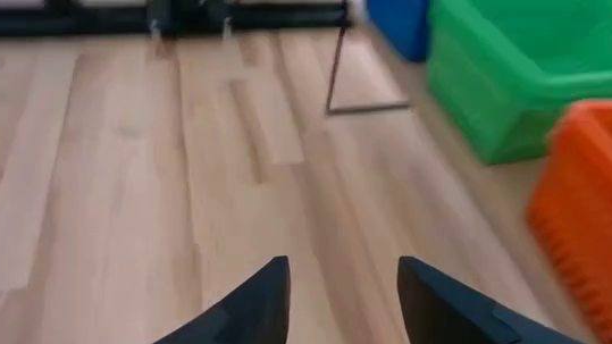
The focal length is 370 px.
Quick check: fingertips to the blue basket located at (x=403, y=21), along the approach axis, how far?
~0.231 m
In the tool frame, what's the up-or-down component of the offset to the blue basket located at (x=403, y=21) from the tool axis?
0.091 m up
Does reaching the blue basket located at (x=403, y=21) mean moving the hand left or right?
right
After going 0.078 m forward, am I still short of the orange basket located at (x=603, y=216)?
no
is the orange basket located at (x=603, y=216) more right than the gripper fingers
yes
Find the gripper displacement, left-right and up-down in the camera view, that aligns it with the green basket located at (x=512, y=94).
0.095 m right / 0.042 m up
